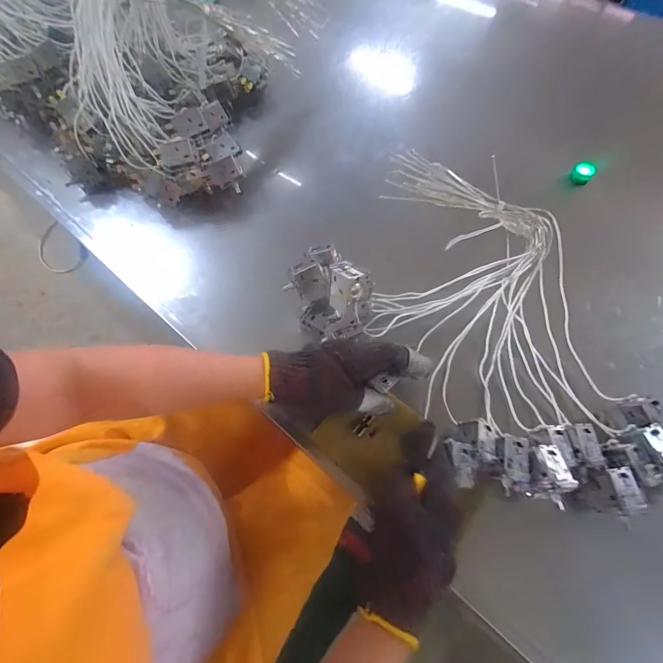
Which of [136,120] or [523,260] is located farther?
[136,120]

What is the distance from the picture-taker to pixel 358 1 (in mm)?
1178

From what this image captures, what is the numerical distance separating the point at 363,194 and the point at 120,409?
1.802 feet

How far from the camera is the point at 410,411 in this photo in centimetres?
41.2

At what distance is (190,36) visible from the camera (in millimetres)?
657

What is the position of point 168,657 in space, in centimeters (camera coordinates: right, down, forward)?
(-13.5, 27.0, 29.6)

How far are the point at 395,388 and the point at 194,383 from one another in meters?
0.258

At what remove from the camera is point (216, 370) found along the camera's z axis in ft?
1.098

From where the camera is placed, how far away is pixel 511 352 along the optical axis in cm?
45.0

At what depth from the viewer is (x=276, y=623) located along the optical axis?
1.341 ft

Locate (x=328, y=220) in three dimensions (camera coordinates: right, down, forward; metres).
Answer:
(-0.007, -0.221, 0.708)

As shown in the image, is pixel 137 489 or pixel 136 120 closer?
pixel 137 489

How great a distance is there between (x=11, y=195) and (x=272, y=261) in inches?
83.93

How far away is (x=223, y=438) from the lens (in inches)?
20.11

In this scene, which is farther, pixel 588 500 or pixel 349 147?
pixel 349 147

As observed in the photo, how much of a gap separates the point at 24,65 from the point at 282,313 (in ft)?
1.925

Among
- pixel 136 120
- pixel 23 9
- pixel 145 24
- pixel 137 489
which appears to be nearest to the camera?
pixel 137 489

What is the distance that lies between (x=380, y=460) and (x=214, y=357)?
20.6cm

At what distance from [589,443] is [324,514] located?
12.80 inches

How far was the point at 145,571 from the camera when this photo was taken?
29.3 centimetres

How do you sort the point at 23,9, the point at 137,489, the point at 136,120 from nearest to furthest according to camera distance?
the point at 137,489 < the point at 136,120 < the point at 23,9

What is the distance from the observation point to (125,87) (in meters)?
0.523

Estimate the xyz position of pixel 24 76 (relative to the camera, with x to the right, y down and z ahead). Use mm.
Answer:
(-488, -407, 567)
